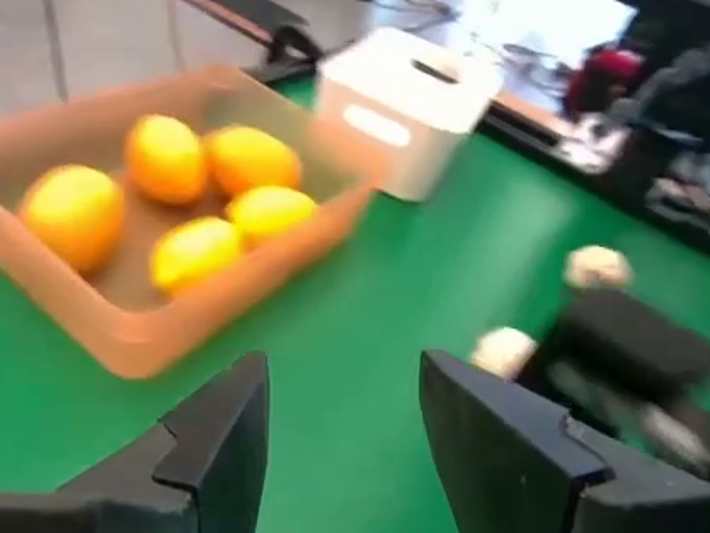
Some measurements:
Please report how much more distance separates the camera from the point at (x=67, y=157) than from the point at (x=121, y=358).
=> approx. 101mm
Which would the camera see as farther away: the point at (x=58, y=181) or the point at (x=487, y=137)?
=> the point at (x=487, y=137)
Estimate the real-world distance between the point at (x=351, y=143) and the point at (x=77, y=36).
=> approx. 2649mm
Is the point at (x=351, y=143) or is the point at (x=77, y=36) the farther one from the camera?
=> the point at (x=77, y=36)
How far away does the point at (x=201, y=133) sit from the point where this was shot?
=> approx. 485mm
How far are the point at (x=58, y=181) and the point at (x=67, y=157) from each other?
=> approx. 73mm
